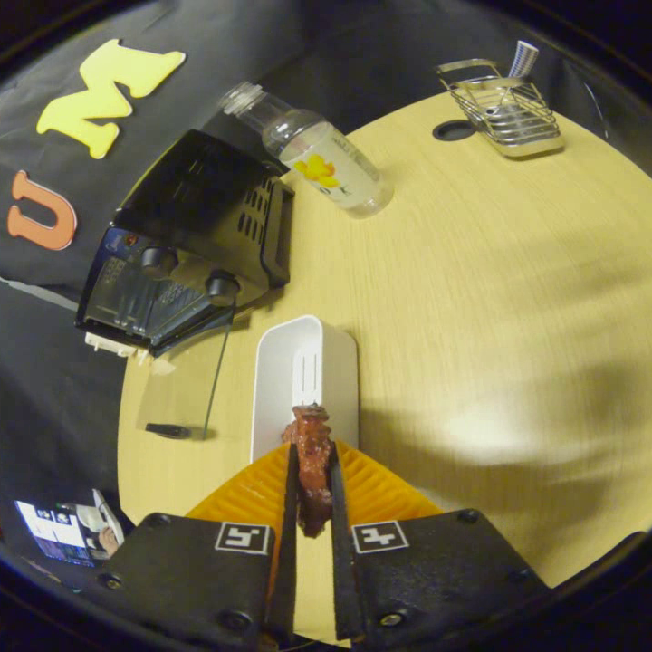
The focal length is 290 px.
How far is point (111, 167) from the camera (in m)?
0.443
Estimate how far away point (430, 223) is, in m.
0.214
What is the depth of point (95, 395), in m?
0.778
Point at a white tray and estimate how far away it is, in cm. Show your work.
Pixel: (307, 354)
Edge pixels: (254, 388), (357, 388)
Apparent size = 357 - 254 = 103 px
Actual size ~ 7.7 cm
Depth = focal length * actual size / apparent size = 290 * 7.7 / 103 = 21.7 cm
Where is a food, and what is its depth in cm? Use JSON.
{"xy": [307, 431], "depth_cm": 12.5}
